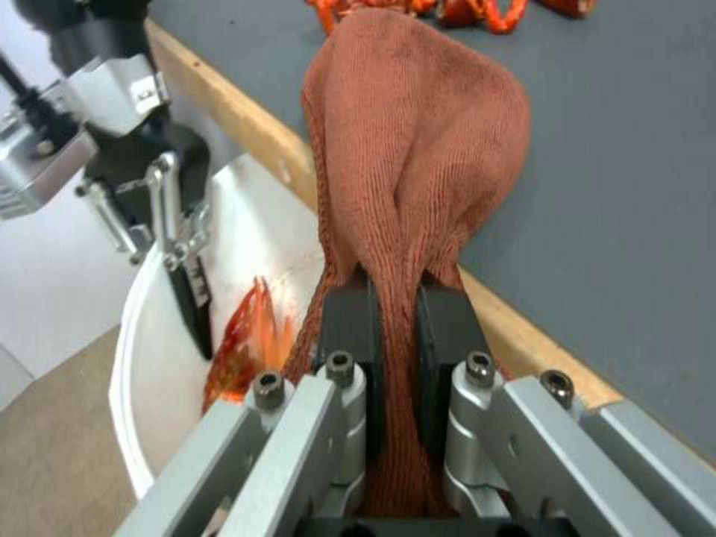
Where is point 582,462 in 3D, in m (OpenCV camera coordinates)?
(0.037, 0.024, 0.060)

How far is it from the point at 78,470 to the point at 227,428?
3.295 feet

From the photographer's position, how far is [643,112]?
199 mm

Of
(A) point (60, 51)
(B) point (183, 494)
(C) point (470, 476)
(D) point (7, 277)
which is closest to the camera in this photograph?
(B) point (183, 494)

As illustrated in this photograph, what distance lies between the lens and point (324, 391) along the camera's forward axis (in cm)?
7.5

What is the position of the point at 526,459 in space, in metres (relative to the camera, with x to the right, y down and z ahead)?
(0.032, 0.027, 0.069)

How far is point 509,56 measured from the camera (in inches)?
9.02

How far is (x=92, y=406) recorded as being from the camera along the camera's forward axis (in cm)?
90.8

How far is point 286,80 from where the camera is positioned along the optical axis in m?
0.223

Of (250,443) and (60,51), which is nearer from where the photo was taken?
(250,443)

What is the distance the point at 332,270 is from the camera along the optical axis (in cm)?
14.2

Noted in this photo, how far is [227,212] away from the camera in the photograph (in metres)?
0.292

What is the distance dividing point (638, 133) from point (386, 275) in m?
0.167

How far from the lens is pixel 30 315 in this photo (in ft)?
2.844

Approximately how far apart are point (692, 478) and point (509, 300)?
3.22 inches

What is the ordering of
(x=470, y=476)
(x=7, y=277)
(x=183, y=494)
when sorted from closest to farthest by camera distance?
(x=183, y=494)
(x=470, y=476)
(x=7, y=277)

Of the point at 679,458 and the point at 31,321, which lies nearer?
the point at 679,458

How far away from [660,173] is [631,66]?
0.268 feet

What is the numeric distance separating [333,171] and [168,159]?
135 millimetres

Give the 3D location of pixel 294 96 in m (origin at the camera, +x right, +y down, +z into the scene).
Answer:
(-0.037, -0.076, 0.212)

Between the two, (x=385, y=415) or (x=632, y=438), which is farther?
(x=385, y=415)

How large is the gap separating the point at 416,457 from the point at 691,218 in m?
0.151

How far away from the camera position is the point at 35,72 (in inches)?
27.71
